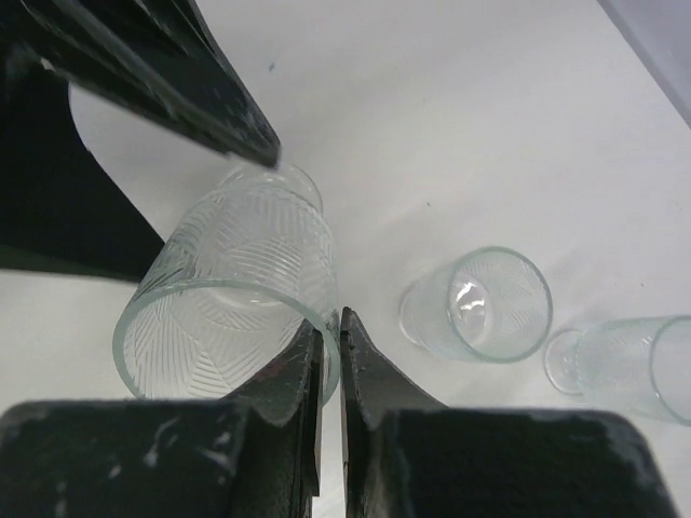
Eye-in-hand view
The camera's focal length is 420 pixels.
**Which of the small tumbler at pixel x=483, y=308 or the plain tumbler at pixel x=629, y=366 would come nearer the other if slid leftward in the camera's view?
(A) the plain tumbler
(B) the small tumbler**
A

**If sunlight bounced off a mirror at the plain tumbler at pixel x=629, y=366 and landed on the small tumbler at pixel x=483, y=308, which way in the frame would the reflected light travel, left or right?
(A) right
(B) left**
B

